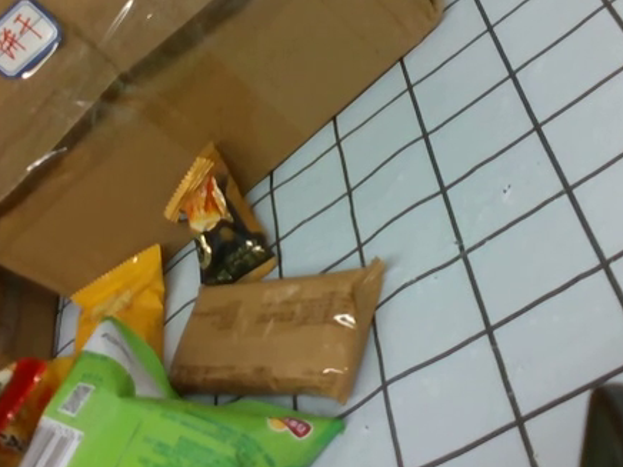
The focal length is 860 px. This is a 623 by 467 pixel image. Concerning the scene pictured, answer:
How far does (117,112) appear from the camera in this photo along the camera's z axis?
1.424 ft

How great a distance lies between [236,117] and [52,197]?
0.107 metres

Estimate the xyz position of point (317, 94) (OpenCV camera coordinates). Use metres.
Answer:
(0.003, -0.074, 0.462)

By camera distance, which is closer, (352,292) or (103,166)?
(352,292)

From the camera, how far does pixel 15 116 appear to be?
42.0 centimetres

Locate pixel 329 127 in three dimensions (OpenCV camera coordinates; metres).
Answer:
(0.010, -0.058, 0.475)

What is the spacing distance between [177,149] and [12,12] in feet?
0.363

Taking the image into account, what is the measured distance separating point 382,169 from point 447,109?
0.043 m

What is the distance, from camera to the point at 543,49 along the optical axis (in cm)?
39.3

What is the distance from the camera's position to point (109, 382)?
0.363 m

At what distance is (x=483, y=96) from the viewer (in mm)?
403

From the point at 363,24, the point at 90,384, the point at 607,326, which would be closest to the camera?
the point at 607,326

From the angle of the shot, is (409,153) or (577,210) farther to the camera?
(409,153)

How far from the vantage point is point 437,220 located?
14.99 inches

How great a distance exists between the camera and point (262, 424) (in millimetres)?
341

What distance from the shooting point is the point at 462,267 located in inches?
14.05

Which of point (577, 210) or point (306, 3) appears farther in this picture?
point (306, 3)

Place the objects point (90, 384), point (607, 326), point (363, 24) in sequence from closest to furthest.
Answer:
point (607, 326) < point (90, 384) < point (363, 24)

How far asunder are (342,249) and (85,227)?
157 millimetres

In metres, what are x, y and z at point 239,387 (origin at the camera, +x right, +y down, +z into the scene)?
(-0.032, 0.070, 0.391)

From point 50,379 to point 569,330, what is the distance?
296mm

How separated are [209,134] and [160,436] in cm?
18.1

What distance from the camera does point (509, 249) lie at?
34.5 cm
